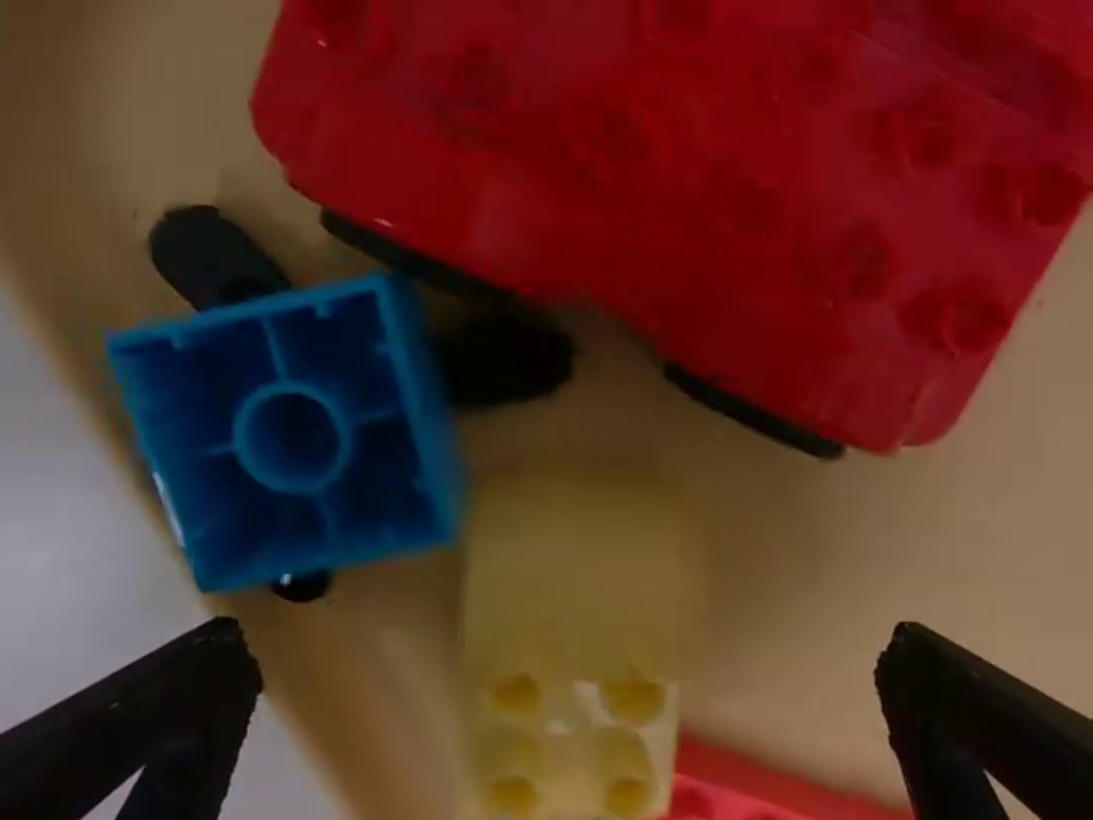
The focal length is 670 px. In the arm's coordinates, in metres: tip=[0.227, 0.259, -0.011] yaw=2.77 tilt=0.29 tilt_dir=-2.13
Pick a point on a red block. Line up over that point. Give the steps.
Red block: at (825, 195)
Where the gripper would land: (564, 658)
Error right in the picture ≈ 0.030 m
Error up in the picture ≈ 0.062 m
Picture right, in the arm's axes = (cos(yaw), sin(yaw)) = (cos(2.77), sin(2.77)) = (-0.932, 0.363)
Picture up, in the arm's axes = (-sin(yaw), cos(yaw)) = (-0.363, -0.932)
Move = error right * picture right + error up * picture up = 0.030 * (-0.932, 0.363) + 0.062 * (-0.363, -0.932) = (-0.050, -0.047) m
Target = tip + move = (0.227, 0.259) + (-0.050, -0.047) = (0.177, 0.212) m
Distance to move = sqrt((-0.050)^2 + (-0.047)^2) = 0.069 m
Lined up already (within 0.02 m)? 0.069 >= 0.02, so no
